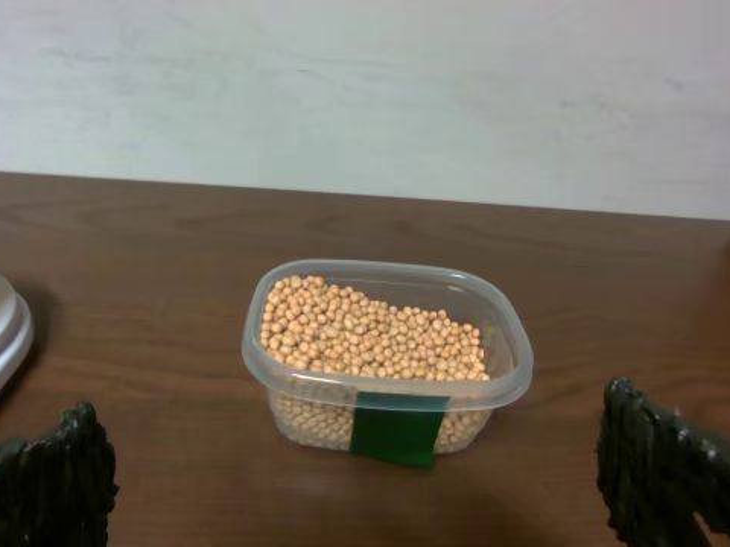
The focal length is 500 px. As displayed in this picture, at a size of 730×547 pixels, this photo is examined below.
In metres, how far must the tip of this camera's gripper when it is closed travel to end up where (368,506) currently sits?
0.194

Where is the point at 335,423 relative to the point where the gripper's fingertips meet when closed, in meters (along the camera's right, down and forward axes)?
(-0.011, 0.047, 0.174)

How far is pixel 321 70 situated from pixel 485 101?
0.188 meters

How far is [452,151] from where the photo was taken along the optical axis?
1.936 ft

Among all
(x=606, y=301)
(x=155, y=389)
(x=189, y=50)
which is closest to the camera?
(x=155, y=389)

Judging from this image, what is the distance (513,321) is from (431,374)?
0.062 metres

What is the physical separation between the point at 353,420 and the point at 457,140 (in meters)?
0.412

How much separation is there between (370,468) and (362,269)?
4.86 inches

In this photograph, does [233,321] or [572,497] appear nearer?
[572,497]

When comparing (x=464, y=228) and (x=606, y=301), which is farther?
(x=464, y=228)

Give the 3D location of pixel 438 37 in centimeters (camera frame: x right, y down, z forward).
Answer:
(7.8, -25.1, 52.4)

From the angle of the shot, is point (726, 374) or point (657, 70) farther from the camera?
point (657, 70)

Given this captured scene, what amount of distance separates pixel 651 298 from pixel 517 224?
16.7 cm

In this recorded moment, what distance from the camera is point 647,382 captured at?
37.9cm

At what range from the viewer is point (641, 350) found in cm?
41.2

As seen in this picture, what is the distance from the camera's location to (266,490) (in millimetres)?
266

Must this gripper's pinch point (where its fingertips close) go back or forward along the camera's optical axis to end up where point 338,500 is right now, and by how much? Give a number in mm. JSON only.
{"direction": "forward", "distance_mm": 172}

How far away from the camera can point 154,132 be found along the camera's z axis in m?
0.556

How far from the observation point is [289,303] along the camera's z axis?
0.973 feet

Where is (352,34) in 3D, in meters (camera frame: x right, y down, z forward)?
(-0.014, -0.252, 0.517)

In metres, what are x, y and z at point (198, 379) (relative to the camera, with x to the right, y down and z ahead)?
(-0.113, 0.071, 0.328)

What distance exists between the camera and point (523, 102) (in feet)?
1.855

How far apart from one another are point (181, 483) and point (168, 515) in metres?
0.018

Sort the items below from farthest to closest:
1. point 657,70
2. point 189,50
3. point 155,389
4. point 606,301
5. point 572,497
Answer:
1. point 657,70
2. point 189,50
3. point 606,301
4. point 155,389
5. point 572,497

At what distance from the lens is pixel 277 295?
0.979 feet

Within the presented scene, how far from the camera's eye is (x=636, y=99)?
0.572 metres

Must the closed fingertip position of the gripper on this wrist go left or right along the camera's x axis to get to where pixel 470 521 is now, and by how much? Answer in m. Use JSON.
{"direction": "right", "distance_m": 0.061}
